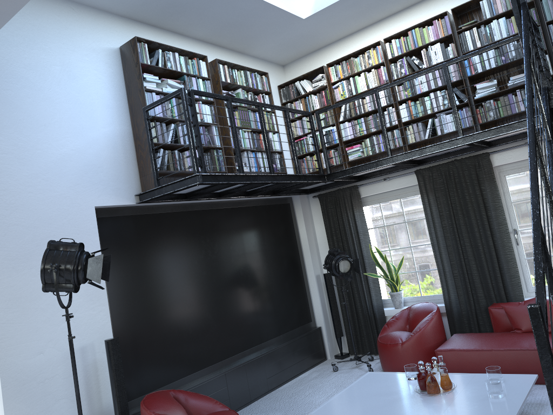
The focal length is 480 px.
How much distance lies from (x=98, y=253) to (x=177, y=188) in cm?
94

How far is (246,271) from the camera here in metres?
6.13

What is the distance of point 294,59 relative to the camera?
293 inches

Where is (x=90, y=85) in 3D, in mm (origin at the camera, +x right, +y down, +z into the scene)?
(-1853, -1030, 4781)

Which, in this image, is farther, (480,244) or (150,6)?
(480,244)

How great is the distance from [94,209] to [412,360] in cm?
382

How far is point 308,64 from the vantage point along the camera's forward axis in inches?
290

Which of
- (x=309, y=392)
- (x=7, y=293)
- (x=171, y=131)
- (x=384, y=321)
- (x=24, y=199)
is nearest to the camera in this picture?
(x=7, y=293)

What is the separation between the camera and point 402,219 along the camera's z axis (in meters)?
6.64

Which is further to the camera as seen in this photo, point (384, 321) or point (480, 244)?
point (384, 321)

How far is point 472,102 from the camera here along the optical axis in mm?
5771

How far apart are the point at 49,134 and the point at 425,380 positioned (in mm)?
4031

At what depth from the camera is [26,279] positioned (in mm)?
3907

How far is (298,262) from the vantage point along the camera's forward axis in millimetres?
7037

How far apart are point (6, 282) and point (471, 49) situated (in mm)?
5375

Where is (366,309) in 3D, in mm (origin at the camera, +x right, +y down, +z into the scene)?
(1267, 1694, 6701)

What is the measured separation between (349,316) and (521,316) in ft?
7.90

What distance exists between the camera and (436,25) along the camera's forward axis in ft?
19.4

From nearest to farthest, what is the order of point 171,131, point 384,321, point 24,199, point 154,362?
point 24,199 < point 154,362 < point 171,131 < point 384,321

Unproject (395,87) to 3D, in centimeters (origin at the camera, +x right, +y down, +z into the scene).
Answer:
(155, -132, 624)

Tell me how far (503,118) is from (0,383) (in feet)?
18.2

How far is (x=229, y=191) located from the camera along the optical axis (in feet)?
18.7

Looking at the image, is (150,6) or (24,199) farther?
(150,6)
